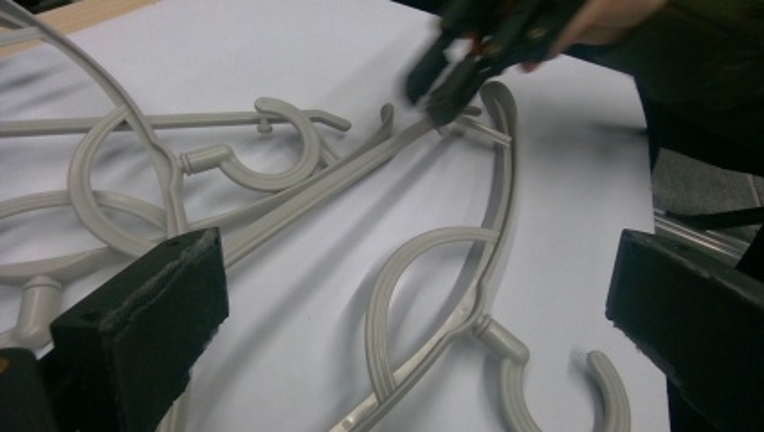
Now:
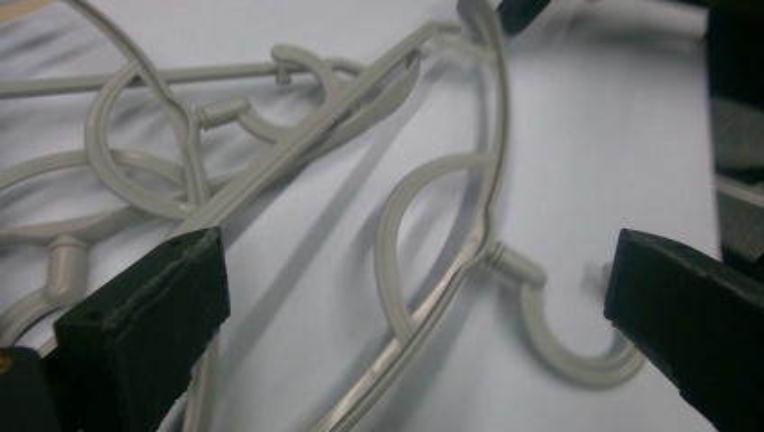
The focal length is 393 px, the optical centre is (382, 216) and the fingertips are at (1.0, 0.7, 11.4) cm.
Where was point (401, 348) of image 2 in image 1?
[377, 403]
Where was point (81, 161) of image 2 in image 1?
[63, 201]
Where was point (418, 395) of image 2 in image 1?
out of view
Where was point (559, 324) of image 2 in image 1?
[536, 408]
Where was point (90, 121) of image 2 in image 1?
[75, 162]
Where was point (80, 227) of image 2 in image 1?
[56, 268]
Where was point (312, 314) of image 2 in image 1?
[290, 363]
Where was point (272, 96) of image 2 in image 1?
[253, 143]
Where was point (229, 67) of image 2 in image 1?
[213, 115]
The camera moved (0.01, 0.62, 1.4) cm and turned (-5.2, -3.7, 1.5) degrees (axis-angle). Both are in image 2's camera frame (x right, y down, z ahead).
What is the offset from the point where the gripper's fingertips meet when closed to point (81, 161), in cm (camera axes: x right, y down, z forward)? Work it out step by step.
Match in image 1: (63, 201)
Lens distortion: small
Corrected for the turn = (63, 201) rotated by (5.2, 3.7, -1.5) degrees = (100, 174)
Disparity in x = 100 − 81 = 19 px
Pixels from centre = 100 − 382 = -282 px
Depth = (focal length × move right − pixels from centre × move ahead) / disparity = (393 × 0.01 − (-282) × 1.4) / 19 = (3.93 − (-394.8)) / 19 = 398.73 / 19 = 21.0 cm
Right of the camera ≈ -16.3 cm
Down from the camera ≈ -3.0 cm
From the fingertips = (right, down, depth) − fingertips = (-16.3, -3.0, 21.0) − (1.0, 0.7, 11.4) = (-17.3, -3.7, 9.6) cm
If I closed now, would that point be between the fingertips? no
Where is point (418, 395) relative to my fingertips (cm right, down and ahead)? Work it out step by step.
Match in image 1: out of view, so can't triangulate
Depth by eye ≈ 16.5 cm
Right of the camera = (x − centre x) × depth / focal length = (418 − 382) × 16.5 / 393 = 1.5 cm
Down from the camera = (y − centre y) × depth / focal length = (395 − 216) × 16.5 / 393 = 7.5 cm
From the fingertips = (right, down, depth) − fingertips = (1.5, 7.5, 16.5) − (1.0, 0.7, 11.4) = (0.5, 6.8, 5.1) cm
If I closed now, would that point be between the fingertips? no
